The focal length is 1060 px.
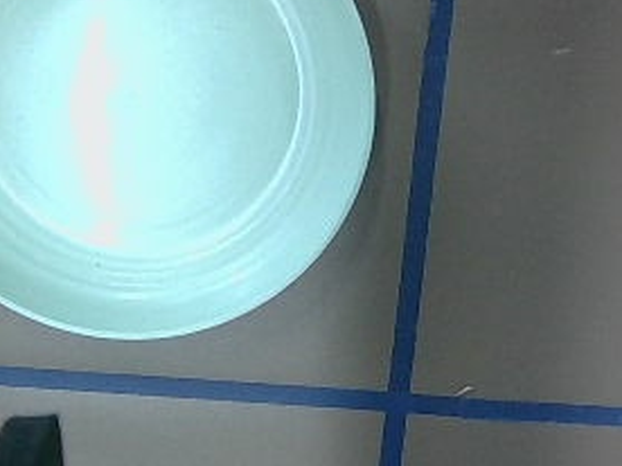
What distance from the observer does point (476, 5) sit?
0.42 m

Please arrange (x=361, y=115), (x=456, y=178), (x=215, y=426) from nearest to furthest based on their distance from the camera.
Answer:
(x=361, y=115) < (x=456, y=178) < (x=215, y=426)

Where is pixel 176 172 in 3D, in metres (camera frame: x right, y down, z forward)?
(-0.056, -0.025, 0.436)

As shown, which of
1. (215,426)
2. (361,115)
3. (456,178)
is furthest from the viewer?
(215,426)

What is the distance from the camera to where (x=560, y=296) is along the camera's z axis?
1.516ft

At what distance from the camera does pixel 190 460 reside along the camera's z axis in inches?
19.22

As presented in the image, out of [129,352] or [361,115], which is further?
[129,352]

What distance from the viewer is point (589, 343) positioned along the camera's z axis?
0.47 metres

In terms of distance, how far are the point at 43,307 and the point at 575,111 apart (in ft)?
0.77

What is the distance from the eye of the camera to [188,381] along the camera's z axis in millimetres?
475

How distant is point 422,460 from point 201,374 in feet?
0.36

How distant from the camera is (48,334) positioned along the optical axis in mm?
468

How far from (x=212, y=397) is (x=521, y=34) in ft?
0.68

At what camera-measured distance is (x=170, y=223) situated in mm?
443

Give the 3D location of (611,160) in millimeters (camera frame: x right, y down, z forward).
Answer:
(126, -30, 442)

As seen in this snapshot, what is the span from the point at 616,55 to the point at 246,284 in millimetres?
179

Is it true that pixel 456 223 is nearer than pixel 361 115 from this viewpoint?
No

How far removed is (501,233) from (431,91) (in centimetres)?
7.0

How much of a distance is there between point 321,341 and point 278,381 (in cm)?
2.8

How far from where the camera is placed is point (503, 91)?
0.43 metres

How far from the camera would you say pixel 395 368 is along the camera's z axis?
1.552ft

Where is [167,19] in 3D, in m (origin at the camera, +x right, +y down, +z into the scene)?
(-0.057, -0.086, 0.417)
